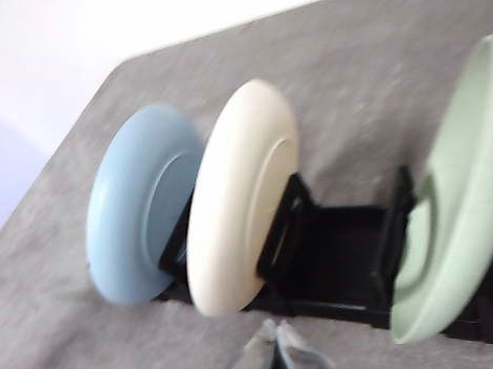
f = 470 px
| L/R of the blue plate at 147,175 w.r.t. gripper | left |
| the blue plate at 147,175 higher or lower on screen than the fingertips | higher |
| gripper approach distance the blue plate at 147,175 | 0.284 meters |
